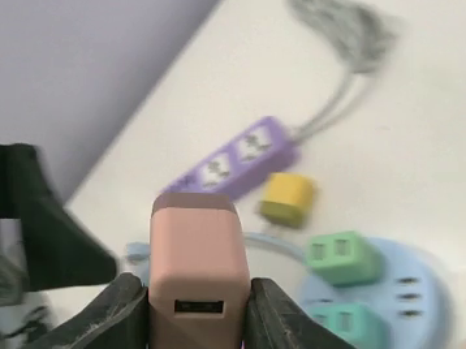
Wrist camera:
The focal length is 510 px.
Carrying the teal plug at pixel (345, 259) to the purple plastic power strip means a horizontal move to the left in the frame.
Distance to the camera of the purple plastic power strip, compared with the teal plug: farther.
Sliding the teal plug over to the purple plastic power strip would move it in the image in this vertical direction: up.
